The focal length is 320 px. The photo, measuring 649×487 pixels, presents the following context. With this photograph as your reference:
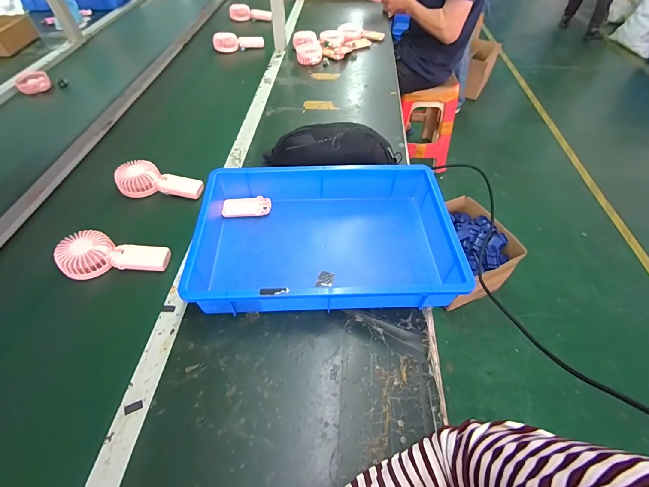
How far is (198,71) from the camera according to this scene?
1.09m

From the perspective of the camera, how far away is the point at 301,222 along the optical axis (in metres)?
0.64

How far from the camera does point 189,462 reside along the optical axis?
0.39 meters

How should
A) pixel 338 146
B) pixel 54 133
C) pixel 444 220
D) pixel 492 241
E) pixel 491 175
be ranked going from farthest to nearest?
1. pixel 491 175
2. pixel 492 241
3. pixel 54 133
4. pixel 338 146
5. pixel 444 220

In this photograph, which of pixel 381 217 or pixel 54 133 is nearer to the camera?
pixel 381 217

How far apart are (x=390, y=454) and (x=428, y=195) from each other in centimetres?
43.2

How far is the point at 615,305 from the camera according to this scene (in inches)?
52.55

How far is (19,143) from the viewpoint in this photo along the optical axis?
2.761ft

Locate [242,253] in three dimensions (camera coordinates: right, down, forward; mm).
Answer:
(-151, 18, 586)

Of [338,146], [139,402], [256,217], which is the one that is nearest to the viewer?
[139,402]

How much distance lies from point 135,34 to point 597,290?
244.6cm

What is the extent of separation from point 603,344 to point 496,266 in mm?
543

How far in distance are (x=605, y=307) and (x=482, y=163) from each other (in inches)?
34.82

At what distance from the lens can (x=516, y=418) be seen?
1065 millimetres

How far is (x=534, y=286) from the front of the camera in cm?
133.1

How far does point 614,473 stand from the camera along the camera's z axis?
19.4 centimetres

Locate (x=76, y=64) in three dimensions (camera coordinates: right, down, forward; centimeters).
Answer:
(-86.8, -62.6, 111.4)

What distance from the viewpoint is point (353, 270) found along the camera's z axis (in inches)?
22.62

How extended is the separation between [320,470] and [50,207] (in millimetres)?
719

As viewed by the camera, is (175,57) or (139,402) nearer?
(139,402)

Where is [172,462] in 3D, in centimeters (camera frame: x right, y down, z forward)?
(-18.4, 26.5, 38.7)

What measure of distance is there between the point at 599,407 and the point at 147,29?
250.4cm

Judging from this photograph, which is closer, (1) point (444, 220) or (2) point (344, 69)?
(1) point (444, 220)
